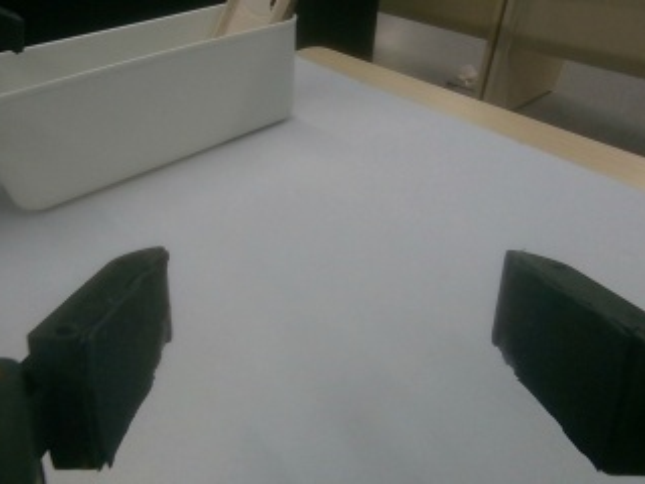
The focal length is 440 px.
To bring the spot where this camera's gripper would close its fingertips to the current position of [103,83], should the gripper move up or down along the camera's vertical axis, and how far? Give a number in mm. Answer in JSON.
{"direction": "up", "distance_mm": 121}

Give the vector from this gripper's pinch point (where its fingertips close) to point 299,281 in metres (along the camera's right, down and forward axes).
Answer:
(-0.015, 0.016, 0.159)

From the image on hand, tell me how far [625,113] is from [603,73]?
1.545 ft

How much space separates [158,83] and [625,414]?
0.340 meters

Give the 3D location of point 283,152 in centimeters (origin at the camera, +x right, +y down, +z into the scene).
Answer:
(-3.6, -8.0, 38.9)

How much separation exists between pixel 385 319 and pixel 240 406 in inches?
3.65

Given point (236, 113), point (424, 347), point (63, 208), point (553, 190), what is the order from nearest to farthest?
point (424, 347) < point (63, 208) < point (553, 190) < point (236, 113)

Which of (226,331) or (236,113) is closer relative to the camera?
(226,331)

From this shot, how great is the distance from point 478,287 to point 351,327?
0.084 meters

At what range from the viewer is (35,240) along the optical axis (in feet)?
0.971

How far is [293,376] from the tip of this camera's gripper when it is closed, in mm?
125

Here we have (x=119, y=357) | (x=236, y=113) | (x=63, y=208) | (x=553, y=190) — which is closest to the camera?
(x=119, y=357)

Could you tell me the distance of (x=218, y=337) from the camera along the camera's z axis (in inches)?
9.39

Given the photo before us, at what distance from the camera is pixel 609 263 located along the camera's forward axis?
287mm

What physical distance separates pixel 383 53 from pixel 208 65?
8.170 feet

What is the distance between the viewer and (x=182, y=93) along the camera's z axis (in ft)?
1.120

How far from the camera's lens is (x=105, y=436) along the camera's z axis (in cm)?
6.5

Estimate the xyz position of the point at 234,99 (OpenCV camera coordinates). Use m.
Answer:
(-0.077, -0.124, 0.377)

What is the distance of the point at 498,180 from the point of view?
1.173ft

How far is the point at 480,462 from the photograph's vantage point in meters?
0.192

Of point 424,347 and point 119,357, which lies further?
point 424,347

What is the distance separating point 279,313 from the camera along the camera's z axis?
0.252 metres

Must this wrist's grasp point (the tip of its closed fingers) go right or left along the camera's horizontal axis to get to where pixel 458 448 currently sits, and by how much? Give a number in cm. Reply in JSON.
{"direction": "right", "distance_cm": 5.9}

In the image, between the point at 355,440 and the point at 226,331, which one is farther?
the point at 226,331

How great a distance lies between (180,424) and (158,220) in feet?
0.530

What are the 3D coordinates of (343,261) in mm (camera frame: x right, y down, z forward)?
(13, 12, 285)

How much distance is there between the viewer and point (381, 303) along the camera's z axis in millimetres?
260
